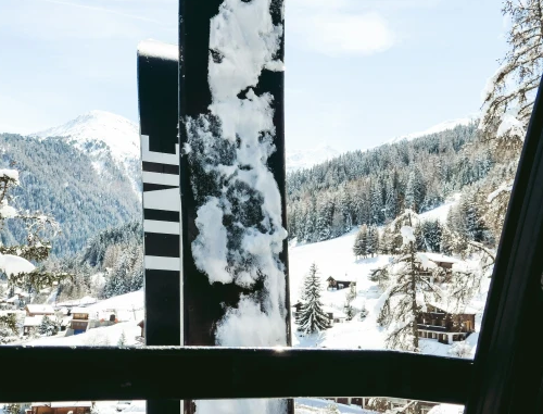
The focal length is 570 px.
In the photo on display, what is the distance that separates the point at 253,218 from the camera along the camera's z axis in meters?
1.68

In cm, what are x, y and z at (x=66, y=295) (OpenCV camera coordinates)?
(-333, 143, 921)

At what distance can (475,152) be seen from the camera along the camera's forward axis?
9123 mm

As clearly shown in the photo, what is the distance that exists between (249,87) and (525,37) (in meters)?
6.81

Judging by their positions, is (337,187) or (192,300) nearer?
(192,300)

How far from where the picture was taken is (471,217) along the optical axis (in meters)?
11.4

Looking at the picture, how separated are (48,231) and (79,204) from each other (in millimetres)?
2424

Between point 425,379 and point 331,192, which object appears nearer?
point 425,379

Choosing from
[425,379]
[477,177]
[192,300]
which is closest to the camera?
[425,379]

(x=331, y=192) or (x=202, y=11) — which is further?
(x=331, y=192)

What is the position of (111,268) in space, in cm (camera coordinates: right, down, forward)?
(-297, 114, 1051)

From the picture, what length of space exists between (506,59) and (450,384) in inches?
307

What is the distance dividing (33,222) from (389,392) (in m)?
7.46

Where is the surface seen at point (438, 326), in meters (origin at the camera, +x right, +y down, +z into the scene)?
(2.77, 1.99, 10.03)

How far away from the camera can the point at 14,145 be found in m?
9.70

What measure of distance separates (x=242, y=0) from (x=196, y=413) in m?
1.23

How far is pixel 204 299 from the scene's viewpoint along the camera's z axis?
5.21ft

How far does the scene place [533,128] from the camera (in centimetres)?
100

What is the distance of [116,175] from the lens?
1056 centimetres

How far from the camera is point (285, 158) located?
5.92 ft

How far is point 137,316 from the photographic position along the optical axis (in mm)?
12163

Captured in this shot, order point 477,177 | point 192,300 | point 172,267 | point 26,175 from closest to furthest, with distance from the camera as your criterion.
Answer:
1. point 192,300
2. point 172,267
3. point 26,175
4. point 477,177

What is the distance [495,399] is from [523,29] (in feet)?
24.8
